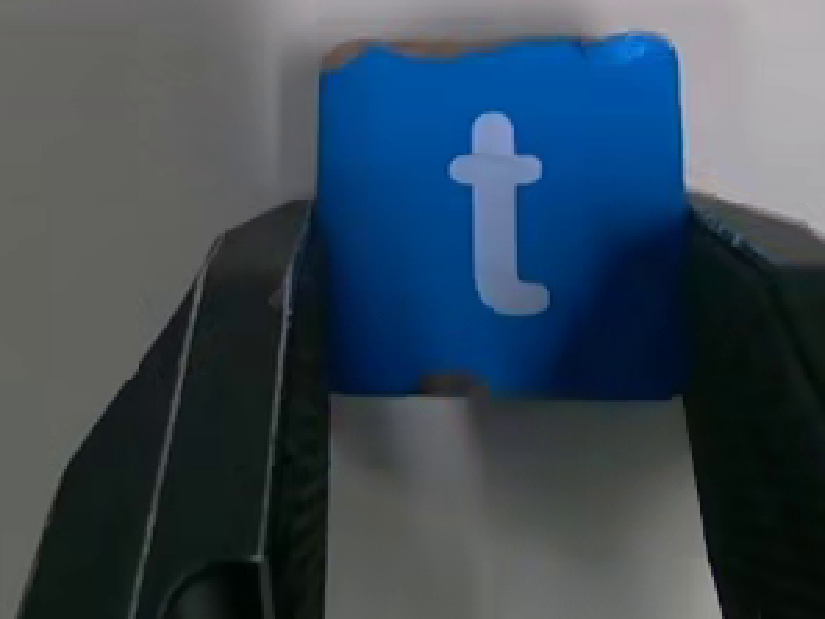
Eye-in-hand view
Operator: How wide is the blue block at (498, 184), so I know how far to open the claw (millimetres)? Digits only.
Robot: 31
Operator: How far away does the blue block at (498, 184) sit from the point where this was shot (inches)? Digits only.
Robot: 3.7
